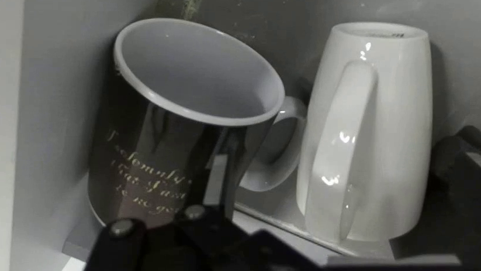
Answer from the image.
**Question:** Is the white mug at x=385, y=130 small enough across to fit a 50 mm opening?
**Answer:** nope

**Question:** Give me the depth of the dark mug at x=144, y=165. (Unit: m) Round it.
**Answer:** Roughly 0.19 m.

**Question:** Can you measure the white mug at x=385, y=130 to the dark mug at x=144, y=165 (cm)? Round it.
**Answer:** Roughly 11 cm.

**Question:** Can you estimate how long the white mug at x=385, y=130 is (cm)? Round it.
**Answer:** I'd guess 11 cm.

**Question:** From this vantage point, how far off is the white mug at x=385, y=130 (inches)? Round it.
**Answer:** About 7 in.

